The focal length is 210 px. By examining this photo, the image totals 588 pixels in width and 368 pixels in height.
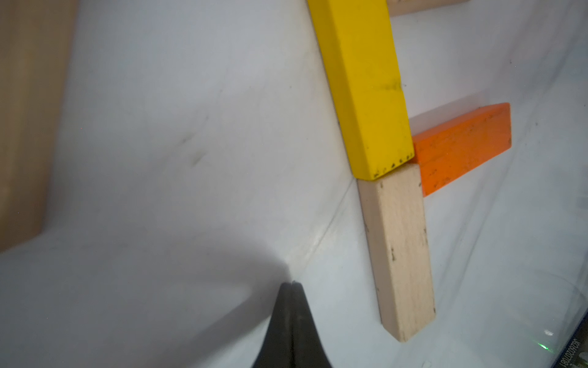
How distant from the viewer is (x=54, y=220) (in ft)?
0.21

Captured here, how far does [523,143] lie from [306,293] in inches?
8.31

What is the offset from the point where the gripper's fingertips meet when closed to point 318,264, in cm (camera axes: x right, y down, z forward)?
(1.4, -1.1, 0.8)

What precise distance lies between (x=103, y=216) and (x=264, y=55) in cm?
7.8

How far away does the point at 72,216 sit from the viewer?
0.213 ft

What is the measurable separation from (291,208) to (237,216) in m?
0.02

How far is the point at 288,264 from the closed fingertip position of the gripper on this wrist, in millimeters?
14

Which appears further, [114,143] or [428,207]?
[428,207]

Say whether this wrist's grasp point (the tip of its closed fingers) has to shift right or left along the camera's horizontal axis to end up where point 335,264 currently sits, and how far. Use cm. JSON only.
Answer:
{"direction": "right", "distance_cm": 2.3}

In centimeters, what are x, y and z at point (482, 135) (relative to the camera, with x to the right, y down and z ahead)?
(11.3, -2.4, 12.2)

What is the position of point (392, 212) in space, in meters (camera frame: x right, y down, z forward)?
(0.048, 0.015, 0.099)

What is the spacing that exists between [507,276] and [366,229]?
175 mm

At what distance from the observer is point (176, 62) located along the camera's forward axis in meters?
0.07

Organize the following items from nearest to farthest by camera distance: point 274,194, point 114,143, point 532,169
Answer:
1. point 114,143
2. point 274,194
3. point 532,169

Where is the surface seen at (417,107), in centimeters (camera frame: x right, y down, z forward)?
(7.2, -3.8, 11.7)

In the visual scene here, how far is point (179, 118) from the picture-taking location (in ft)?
0.24

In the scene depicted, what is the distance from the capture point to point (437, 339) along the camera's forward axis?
150mm

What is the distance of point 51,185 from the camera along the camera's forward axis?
2.45 inches

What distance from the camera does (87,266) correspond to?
68 mm

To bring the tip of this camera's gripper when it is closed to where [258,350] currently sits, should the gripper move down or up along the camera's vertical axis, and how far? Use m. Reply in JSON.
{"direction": "down", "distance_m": 0.023}

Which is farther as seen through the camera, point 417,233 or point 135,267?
point 417,233

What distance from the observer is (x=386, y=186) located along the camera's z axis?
0.10 m

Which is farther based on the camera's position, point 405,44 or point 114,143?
point 405,44

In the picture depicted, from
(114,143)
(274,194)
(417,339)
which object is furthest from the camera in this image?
(417,339)

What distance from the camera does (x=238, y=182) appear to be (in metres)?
0.08

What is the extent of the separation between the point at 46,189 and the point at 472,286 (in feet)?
0.81

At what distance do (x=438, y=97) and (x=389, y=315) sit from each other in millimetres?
122
